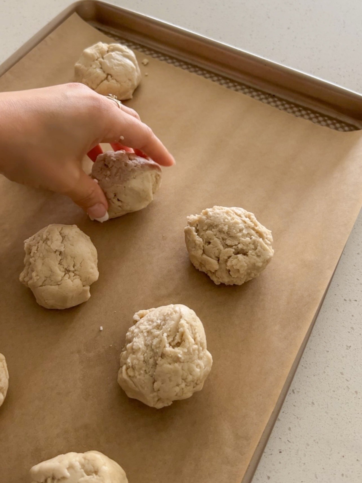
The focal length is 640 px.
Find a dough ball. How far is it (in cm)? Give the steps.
Pixel: (164, 356)
Edge pixels: (147, 403), (183, 305)
Size in the image = √((183 - 147)² + (403 - 305)²) = 104 px
Physical size ≈ 7.2 cm
Distance from the camera = focal length × physical size / size in the image = 640 × 7.2 / 104 = 44.3 cm
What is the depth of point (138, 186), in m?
0.508
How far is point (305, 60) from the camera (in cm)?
64.0
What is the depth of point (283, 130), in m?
0.570
